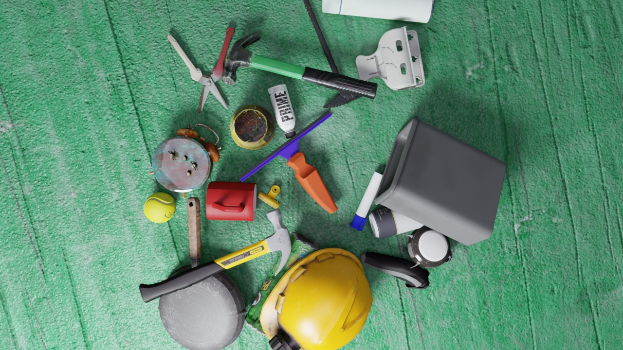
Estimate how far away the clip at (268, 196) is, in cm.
98.9
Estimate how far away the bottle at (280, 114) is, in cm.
96.5
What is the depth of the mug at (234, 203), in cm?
93.6
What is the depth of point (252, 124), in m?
0.880
